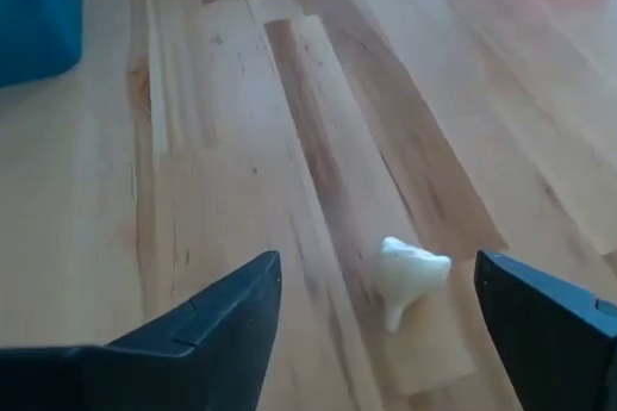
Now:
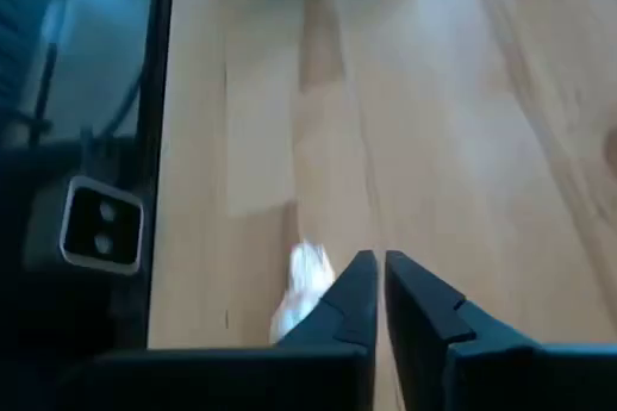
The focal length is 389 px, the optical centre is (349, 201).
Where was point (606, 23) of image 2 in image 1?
[224, 190]
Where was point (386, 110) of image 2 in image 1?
[5, 263]
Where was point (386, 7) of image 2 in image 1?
[46, 151]
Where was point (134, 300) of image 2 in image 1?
out of view
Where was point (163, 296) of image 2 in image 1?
out of view
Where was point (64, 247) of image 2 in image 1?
out of view
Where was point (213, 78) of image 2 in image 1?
out of view
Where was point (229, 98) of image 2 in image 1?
out of view
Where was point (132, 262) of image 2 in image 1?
out of view
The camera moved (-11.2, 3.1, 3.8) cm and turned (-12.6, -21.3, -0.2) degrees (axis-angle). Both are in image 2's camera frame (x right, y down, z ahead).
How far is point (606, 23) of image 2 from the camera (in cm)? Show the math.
Same point in image 1: (224, 190)
Lens distortion: small
With the camera's turn undone = (224, 190) rotated by (12.6, 21.3, 0.2) degrees = (372, 104)
Parallax in x = 372 - 606 = -234 px
Pixels from centre = 372 - 349 = 23 px
Depth = (focal length * move right - pixels from centre * move ahead) / parallax = (389 * (-11.2) - 23 * 3.8) / (-234) = (-4356.8 - 87.4) / (-234) = -4444.2 / (-234) = 19.0 cm
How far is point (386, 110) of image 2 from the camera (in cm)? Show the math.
Same point in image 1: (5, 263)
Lens distortion: small
With the camera's turn undone = (5, 263) rotated by (12.6, 21.3, 0.2) degrees = (208, 172)
Parallax in x = 208 - 386 = -178 px
Pixels from centre = 208 - 349 = -141 px
Depth = (focal length * move right - pixels from centre * move ahead) / parallax = (389 * (-11.2) - (-141) * 3.8) / (-178) = (-4356.8 - (-535.8)) / (-178) = -3821 / (-178) = 21.5 cm
